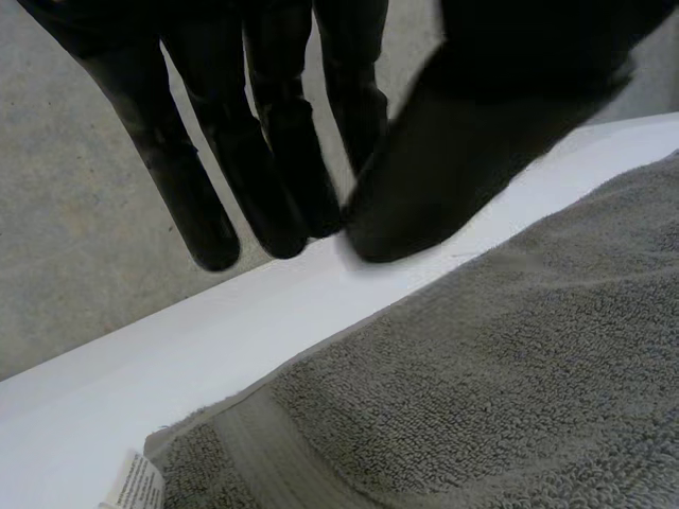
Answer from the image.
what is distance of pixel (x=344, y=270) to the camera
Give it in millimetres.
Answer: Roughly 536 millimetres
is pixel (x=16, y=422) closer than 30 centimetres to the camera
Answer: No
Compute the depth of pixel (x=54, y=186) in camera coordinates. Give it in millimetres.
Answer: Roughly 508 millimetres
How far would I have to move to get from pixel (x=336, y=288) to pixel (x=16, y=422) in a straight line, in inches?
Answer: Roughly 13.7 inches
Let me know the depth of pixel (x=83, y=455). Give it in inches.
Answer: Roughly 13.1 inches
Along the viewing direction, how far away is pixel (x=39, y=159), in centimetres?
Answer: Roughly 49.8 centimetres
